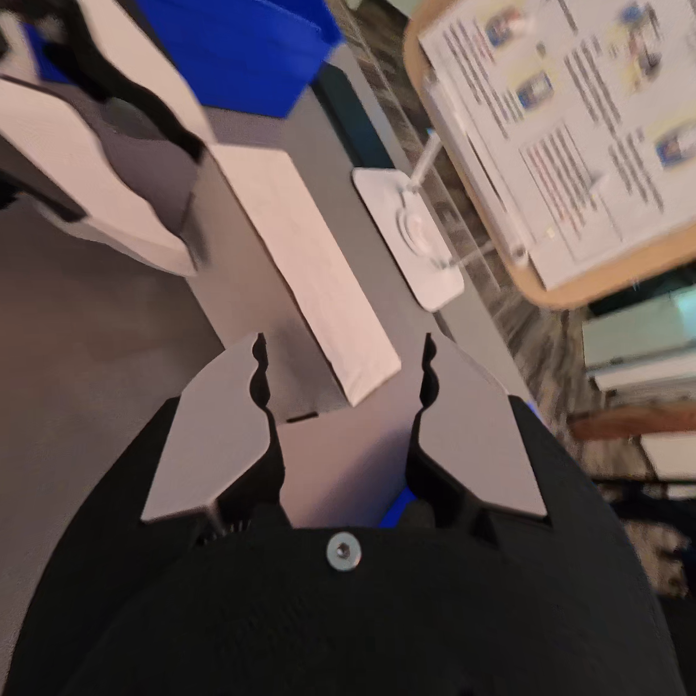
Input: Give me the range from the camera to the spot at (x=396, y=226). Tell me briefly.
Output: Somewhere near 43.4 centimetres.
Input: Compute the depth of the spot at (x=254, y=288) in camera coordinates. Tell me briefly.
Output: Estimated at 16.9 centimetres.
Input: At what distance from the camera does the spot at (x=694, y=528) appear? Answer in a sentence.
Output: Its depth is about 168.4 centimetres.
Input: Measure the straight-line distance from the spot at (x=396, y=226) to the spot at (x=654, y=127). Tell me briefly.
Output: Close to 26.5 centimetres.
